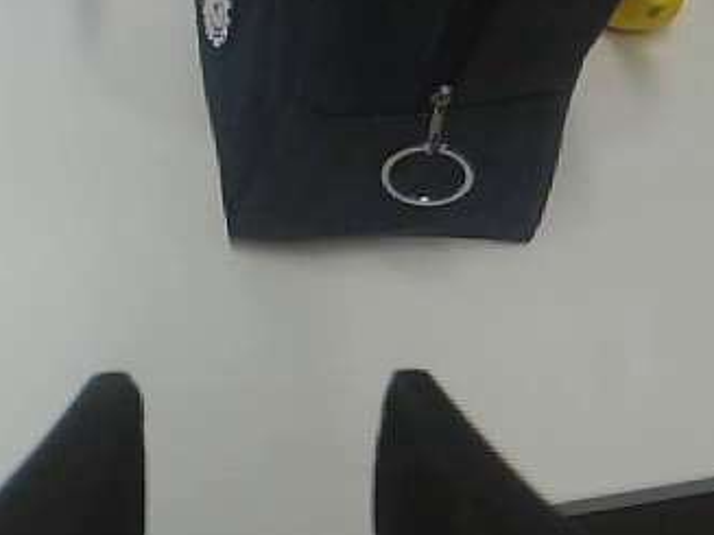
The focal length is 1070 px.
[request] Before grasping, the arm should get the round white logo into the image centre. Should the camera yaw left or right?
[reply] Left
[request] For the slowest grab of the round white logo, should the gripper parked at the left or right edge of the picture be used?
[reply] Right
